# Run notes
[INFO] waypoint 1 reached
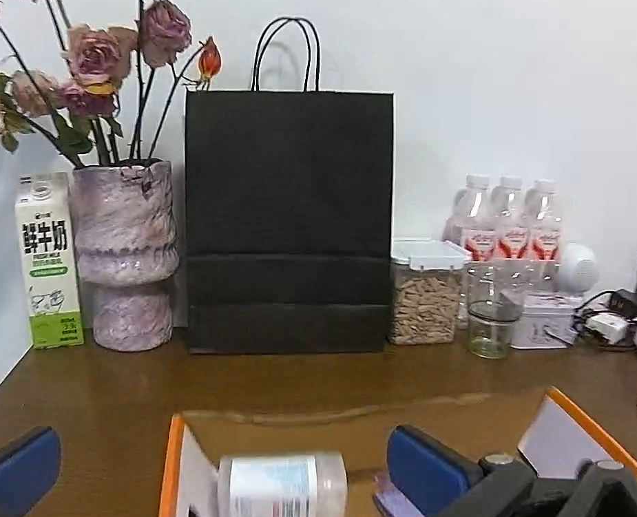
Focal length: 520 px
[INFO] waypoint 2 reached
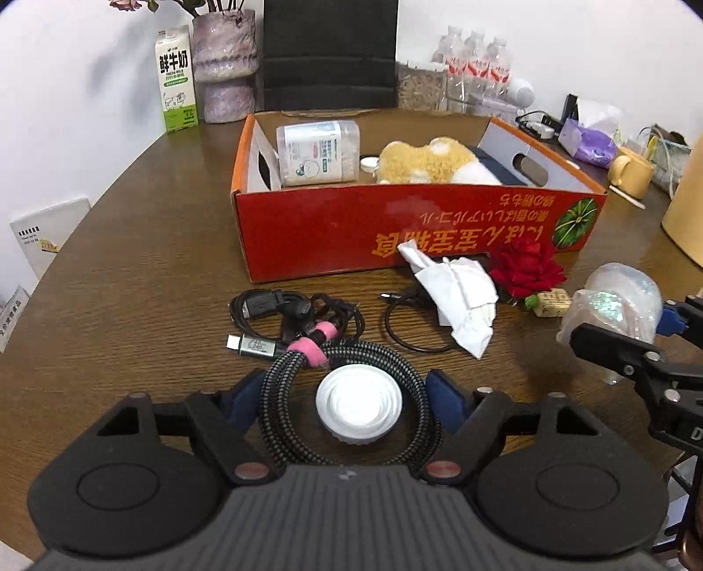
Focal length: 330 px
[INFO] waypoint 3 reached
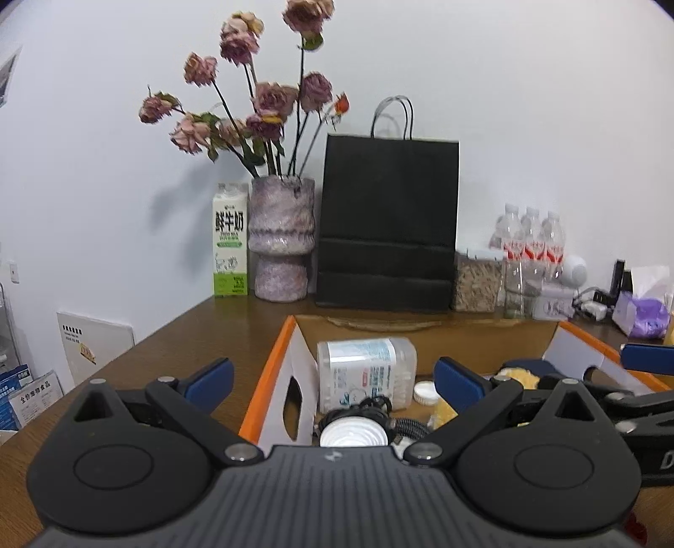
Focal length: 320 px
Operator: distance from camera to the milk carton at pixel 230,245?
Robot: approx. 61.5 cm
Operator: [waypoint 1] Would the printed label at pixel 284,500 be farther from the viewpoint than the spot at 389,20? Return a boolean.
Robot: false
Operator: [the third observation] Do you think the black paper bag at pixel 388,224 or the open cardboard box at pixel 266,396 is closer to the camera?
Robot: the open cardboard box
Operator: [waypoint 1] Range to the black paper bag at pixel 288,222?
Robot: approx. 62.8 cm
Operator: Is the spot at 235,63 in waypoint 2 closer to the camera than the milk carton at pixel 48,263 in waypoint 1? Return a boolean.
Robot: true
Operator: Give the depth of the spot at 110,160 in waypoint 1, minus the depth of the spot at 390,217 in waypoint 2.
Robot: 36.5 cm
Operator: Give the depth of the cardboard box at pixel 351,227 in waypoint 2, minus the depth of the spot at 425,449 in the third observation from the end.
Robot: 8.9 cm
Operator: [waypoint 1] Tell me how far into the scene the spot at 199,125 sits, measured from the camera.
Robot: approx. 59.2 cm
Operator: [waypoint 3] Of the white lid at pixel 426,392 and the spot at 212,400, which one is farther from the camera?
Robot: the white lid at pixel 426,392
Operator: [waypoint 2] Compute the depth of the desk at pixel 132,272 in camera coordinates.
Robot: approx. 24.1 cm
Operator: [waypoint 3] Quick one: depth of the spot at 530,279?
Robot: approx. 57.4 cm
